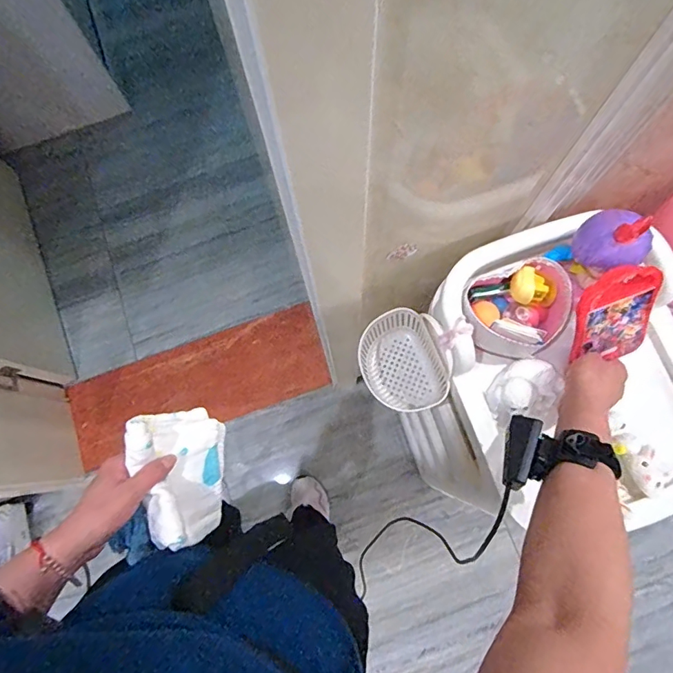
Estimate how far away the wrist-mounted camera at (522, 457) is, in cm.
47.0
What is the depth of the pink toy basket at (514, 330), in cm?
59.5
